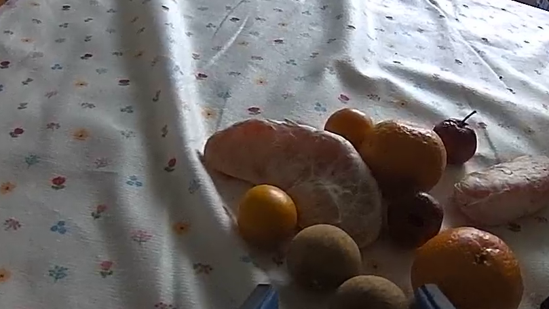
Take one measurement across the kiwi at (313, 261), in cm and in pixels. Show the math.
True span ≈ 2.6 cm
Edges: (291, 276), (352, 238)
Span in the image = √((352 − 291)² + (276 − 238)²) = 72 px
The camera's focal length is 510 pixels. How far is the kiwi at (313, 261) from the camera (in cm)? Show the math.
Distance from the camera = focal length × true span ÷ span in the image = 510 × 2.6 ÷ 72 = 18.4 cm
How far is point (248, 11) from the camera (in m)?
0.372
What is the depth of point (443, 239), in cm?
18.1
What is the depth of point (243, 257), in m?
0.188
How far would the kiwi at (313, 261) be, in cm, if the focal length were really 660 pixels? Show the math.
Distance from the camera = focal length × true span ÷ span in the image = 660 × 2.6 ÷ 72 = 23.8 cm
